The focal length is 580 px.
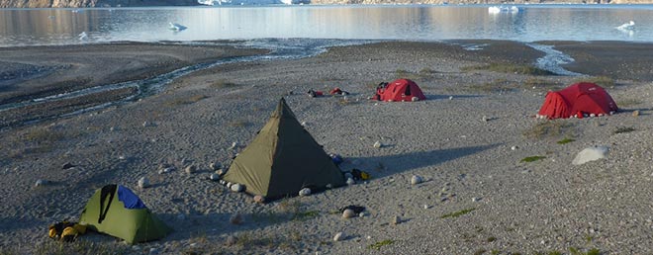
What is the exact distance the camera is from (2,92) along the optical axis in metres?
30.1

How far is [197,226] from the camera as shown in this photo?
11867 mm

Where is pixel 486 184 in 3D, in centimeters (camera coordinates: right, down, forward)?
(362, 129, 1322)

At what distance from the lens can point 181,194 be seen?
13695 millimetres

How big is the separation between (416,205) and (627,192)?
4040mm

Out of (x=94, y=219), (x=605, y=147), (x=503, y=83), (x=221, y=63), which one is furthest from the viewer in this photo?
(x=221, y=63)

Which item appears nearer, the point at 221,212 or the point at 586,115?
the point at 221,212

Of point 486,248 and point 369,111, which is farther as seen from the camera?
point 369,111

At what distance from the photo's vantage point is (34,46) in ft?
188

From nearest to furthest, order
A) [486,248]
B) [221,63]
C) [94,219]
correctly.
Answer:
[486,248] → [94,219] → [221,63]

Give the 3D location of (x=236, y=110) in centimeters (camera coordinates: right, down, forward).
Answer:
(-362, -70, 2361)

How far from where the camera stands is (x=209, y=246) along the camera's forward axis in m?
10.8

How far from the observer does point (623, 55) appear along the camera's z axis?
4588cm

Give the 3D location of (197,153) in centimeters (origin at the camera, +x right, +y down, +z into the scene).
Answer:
(-381, 77, 1720)

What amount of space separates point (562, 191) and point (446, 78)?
68.7 ft

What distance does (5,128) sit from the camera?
2158 centimetres

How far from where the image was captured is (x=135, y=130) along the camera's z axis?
20.4 m

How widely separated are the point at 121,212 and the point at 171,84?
75.4 ft

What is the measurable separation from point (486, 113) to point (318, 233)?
12.8 meters

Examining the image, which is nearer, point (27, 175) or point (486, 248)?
point (486, 248)

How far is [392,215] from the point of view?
11922 mm

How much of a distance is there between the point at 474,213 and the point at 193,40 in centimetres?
6271

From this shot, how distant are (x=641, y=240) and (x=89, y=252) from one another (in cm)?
897
